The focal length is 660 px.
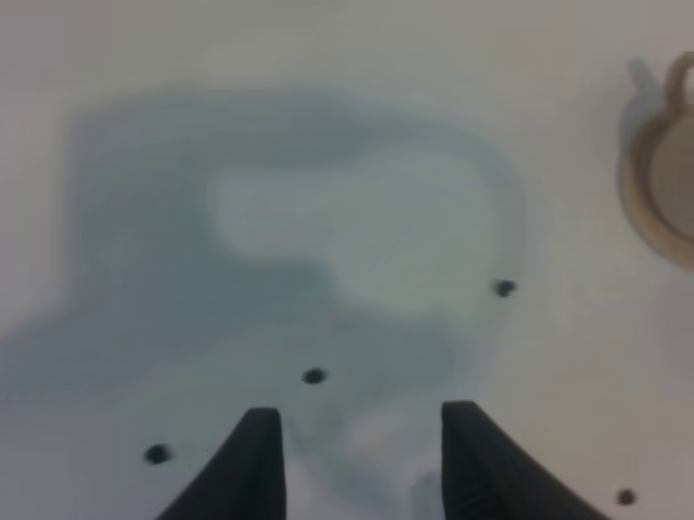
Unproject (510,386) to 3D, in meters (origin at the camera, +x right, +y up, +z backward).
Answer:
(0.058, -0.045, -0.244)

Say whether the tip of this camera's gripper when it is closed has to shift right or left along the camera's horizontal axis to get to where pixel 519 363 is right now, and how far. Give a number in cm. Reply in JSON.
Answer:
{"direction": "right", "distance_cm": 5.9}

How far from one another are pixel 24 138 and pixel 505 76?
7.83 inches

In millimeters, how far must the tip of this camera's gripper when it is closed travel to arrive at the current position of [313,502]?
115

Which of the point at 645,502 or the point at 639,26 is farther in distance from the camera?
the point at 639,26

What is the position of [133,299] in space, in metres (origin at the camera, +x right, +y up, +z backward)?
(-0.080, -0.013, -0.243)

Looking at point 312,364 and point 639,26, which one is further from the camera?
point 639,26

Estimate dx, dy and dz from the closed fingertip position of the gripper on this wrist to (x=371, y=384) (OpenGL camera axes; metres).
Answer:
(0.004, -0.013, -0.116)

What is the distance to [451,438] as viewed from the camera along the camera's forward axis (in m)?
0.111

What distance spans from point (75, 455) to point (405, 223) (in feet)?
0.475

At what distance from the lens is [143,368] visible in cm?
23.5

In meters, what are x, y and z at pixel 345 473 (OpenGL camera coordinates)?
(-0.002, -0.073, -0.229)

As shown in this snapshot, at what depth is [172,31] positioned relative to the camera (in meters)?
0.280

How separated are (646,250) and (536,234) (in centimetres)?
4.5

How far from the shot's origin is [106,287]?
9.59 inches

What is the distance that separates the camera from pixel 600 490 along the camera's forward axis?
235 mm

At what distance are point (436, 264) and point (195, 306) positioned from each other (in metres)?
0.093

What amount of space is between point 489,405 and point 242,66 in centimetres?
16.9

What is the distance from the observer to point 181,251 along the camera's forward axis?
9.84 inches

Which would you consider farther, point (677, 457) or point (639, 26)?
point (639, 26)

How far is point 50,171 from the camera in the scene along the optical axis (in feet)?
0.841

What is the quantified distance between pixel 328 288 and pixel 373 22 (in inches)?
4.85

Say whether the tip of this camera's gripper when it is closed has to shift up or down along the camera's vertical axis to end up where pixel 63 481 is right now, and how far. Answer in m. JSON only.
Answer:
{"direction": "down", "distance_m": 0.042}

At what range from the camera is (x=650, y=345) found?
253mm

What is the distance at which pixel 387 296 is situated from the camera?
25.1 centimetres
